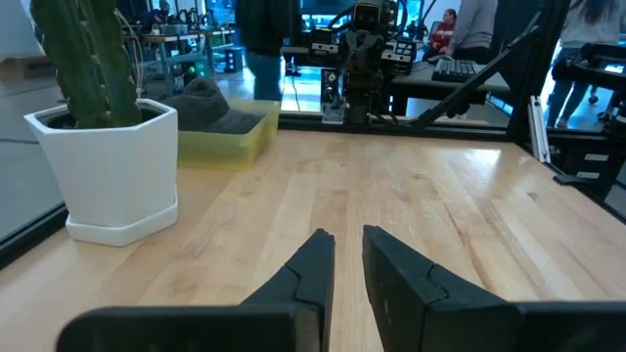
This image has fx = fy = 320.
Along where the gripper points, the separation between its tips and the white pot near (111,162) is 0.21 meters.
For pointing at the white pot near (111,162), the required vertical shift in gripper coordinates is down.
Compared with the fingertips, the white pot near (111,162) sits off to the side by 0.22 meters left.
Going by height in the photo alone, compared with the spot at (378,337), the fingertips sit higher.
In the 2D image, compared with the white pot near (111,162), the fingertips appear lower.
